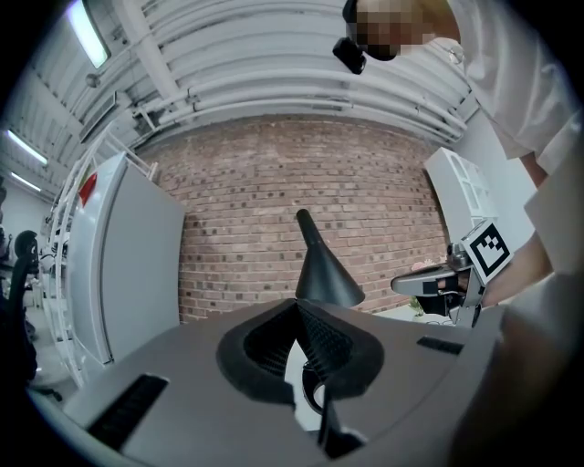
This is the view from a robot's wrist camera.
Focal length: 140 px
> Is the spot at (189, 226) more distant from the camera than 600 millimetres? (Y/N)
Y
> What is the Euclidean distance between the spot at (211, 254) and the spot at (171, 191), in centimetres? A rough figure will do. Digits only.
70
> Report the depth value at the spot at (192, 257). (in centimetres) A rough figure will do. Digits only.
79
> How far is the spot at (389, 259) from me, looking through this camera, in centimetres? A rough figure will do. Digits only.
81
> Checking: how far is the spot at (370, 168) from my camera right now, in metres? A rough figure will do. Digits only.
1.00
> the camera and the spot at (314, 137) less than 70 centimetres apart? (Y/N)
N
